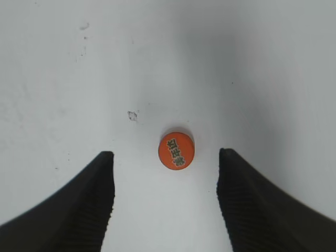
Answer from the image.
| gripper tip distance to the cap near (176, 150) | 7.1 centimetres |
